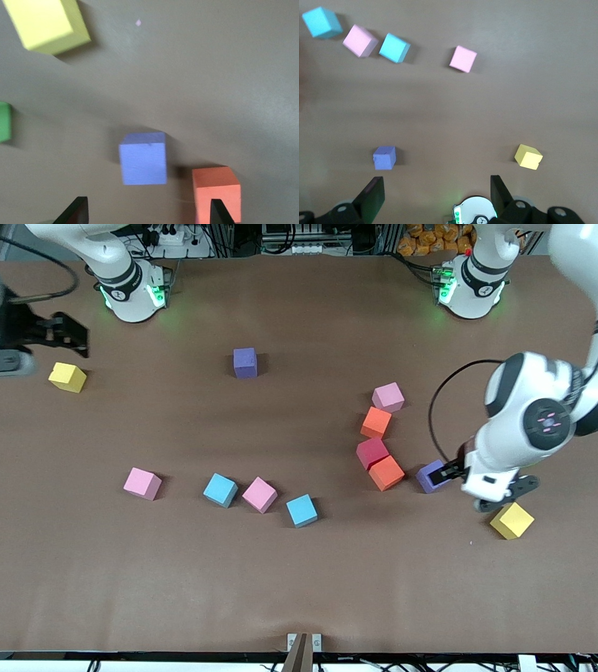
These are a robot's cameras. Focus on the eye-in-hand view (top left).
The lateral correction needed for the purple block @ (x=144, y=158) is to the left.
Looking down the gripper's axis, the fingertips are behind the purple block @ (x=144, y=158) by 11.5 centimetres.
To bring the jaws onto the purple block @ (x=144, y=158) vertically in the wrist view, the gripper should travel 1.5 centimetres up.
